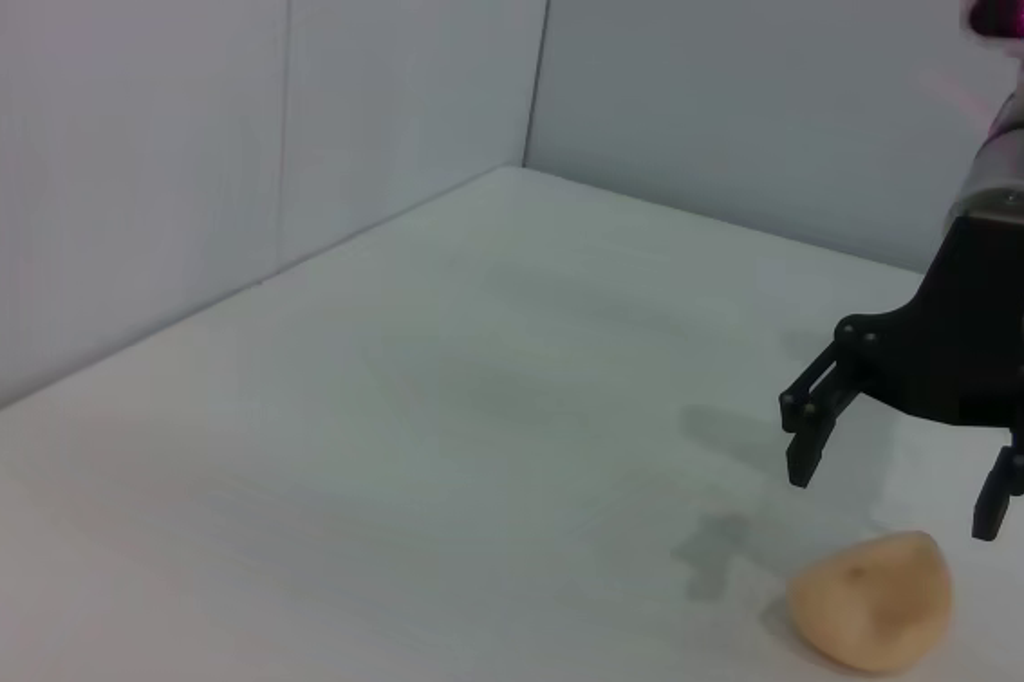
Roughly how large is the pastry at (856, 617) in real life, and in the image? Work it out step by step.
Physical size ≈ 6.2 cm
Edges: (805, 642), (949, 574)
Size in pixels = √((949 - 805)² + (642 - 574)²) = 159 px
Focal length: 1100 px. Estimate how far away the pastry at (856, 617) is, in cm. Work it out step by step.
Distance from the camera = focal length × physical size / size in pixels = 1100 × 6.2 / 159 = 42.9 cm
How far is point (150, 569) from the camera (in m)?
0.42
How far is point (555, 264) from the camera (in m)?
0.79
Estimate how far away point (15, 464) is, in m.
0.47
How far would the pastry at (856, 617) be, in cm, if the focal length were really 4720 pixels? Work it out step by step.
Distance from the camera = focal length × physical size / size in pixels = 4720 × 6.2 / 159 = 184.1 cm
